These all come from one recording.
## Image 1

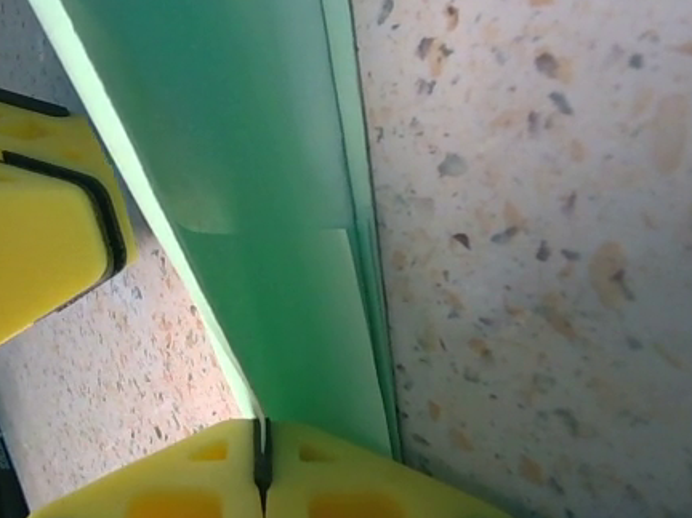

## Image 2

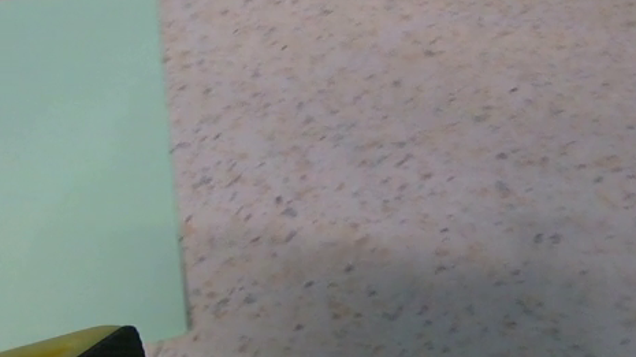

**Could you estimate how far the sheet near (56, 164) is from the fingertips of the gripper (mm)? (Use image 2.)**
176 mm

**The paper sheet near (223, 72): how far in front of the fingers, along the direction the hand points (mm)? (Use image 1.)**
19 mm

